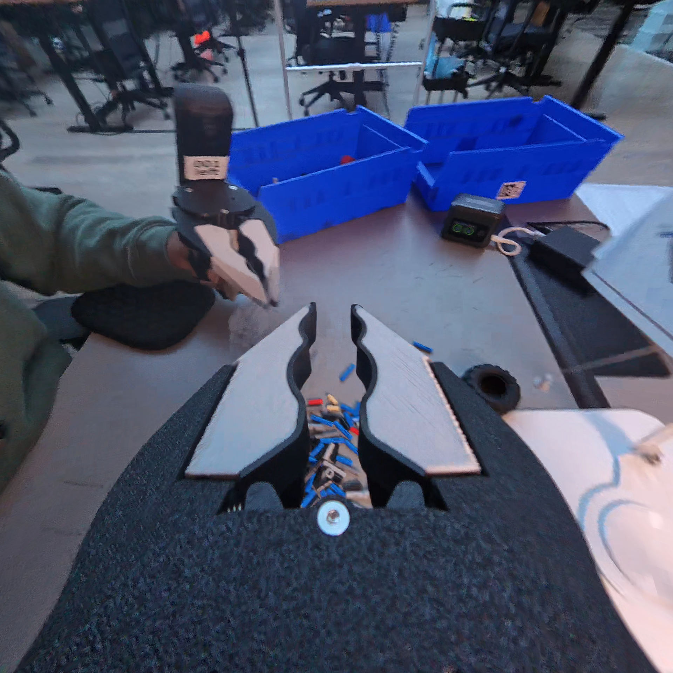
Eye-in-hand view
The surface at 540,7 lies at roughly 100.6 in from the camera.
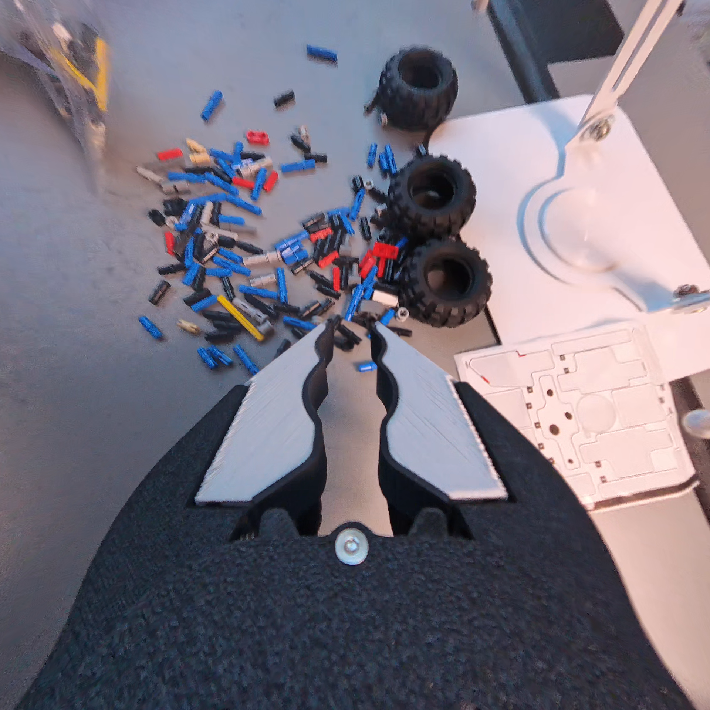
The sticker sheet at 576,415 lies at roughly 7.3 in from the camera.
